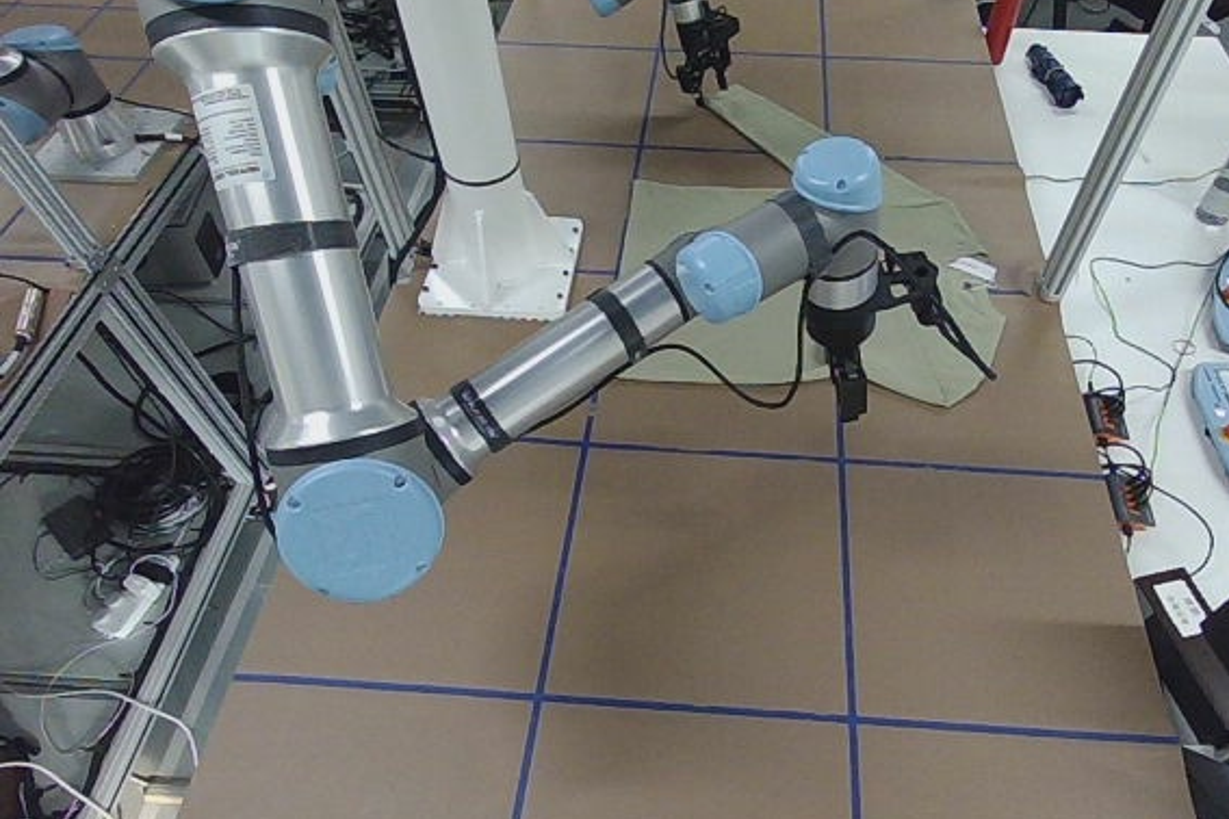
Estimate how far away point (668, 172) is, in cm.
165.8
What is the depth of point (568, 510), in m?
1.184
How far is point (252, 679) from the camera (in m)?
1.033
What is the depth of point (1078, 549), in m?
1.150
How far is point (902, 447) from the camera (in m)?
1.253
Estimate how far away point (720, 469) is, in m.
1.226
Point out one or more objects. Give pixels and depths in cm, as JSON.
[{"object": "aluminium frame post", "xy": [1184, 7], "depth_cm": 102.1}, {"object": "white base plate", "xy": [497, 254], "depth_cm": 138.1}, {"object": "white hang tag", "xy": [965, 265], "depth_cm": 148.4}, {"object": "white power strip", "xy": [137, 594], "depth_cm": 184.2}, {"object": "dark blue folded umbrella", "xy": [1061, 81], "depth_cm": 200.1}]
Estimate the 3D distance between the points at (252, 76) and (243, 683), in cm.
77.8
